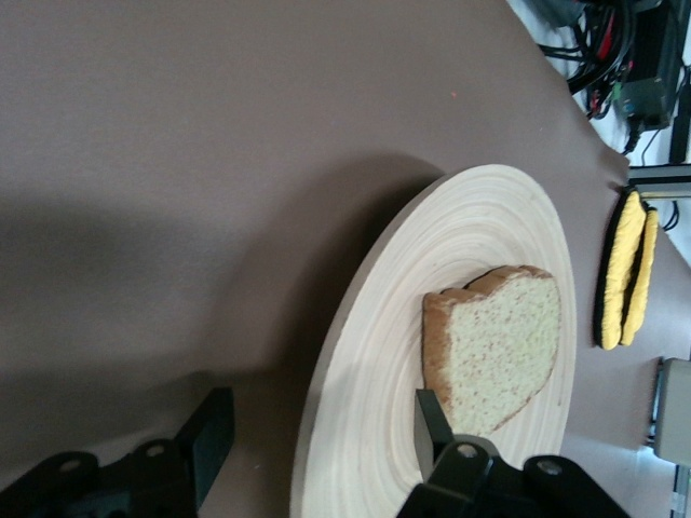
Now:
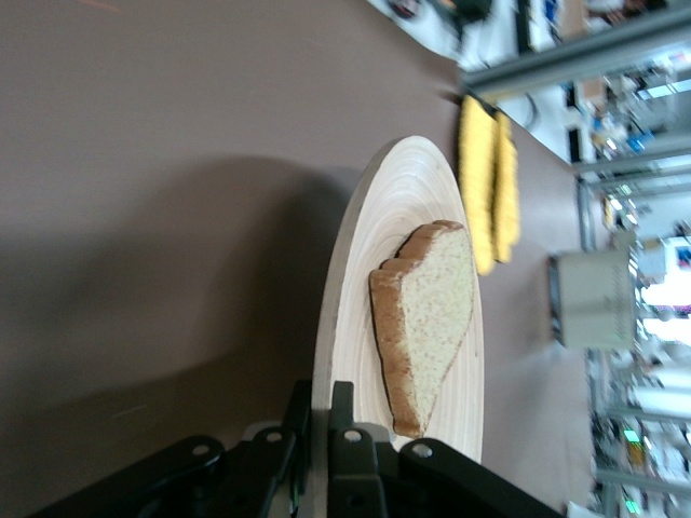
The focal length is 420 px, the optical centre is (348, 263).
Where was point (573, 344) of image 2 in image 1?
[666, 454]
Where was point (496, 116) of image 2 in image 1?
[648, 211]
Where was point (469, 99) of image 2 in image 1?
[632, 193]
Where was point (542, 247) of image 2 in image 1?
[656, 350]
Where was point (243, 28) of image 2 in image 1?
[509, 114]
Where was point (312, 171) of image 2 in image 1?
hidden
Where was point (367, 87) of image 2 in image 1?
[563, 168]
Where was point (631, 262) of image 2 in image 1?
out of view
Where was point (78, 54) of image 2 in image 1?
[440, 120]
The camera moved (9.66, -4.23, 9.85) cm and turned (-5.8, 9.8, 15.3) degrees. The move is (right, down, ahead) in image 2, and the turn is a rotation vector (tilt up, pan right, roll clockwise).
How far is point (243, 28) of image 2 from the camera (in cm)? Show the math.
Same point in image 1: (509, 114)
Lens distortion: small
Without the rotation = (509, 114) rotated by (5.8, -9.8, -15.3) degrees = (387, 43)
Disparity in x = 387 − 243 = 144 px
Pixels from centre = 387 − 348 = 39 px
Depth = (focal length × move right − pixels from centre × move ahead) / disparity = (420 × 9.66 − 39 × 9.85) / 144 = (4057.2 − 384.15) / 144 = 3673.05 / 144 = 25.5 cm
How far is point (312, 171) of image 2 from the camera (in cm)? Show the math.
Same point in image 1: hidden, so can't triangulate
Depth by eye ≈ 29.6 cm
